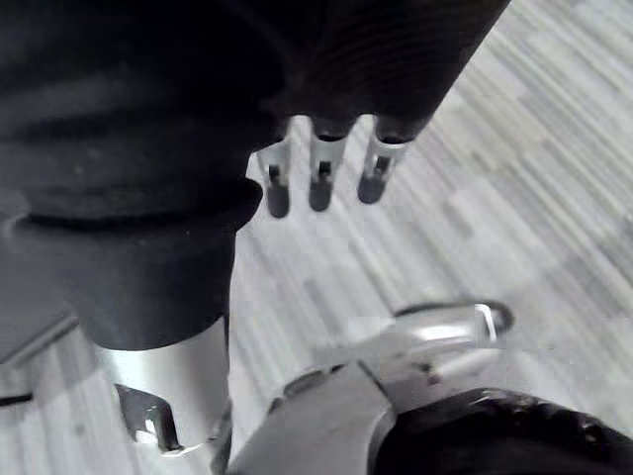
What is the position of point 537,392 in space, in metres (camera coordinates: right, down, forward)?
(0.364, 0.228, 0.474)

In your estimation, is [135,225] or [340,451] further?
[340,451]

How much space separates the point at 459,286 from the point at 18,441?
1.17m

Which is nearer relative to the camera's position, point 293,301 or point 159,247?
point 159,247

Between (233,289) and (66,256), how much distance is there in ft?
2.08

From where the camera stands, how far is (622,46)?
556 millimetres

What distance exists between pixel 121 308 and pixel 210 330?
0.100 feet

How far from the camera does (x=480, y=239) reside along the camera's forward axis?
55.2 cm

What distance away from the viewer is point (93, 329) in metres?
0.09

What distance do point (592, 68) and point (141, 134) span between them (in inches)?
33.08

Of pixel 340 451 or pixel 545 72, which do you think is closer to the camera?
pixel 340 451

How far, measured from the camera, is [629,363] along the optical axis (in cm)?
44.7

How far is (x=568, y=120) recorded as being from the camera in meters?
0.56

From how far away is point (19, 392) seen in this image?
80.9cm

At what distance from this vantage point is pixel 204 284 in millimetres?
81

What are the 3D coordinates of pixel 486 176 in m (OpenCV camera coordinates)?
(0.341, -0.140, 0.576)

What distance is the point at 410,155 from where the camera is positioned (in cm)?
63.1

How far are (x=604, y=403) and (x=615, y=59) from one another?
2.049 feet

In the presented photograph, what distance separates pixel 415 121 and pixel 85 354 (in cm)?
97.2

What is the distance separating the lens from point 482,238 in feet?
1.81

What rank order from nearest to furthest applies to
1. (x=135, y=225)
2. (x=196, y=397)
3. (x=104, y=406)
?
1. (x=135, y=225)
2. (x=196, y=397)
3. (x=104, y=406)

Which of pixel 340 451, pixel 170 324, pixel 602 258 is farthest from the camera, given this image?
pixel 602 258

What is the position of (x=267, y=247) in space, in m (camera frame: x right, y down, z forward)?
(-0.095, -0.003, 0.685)
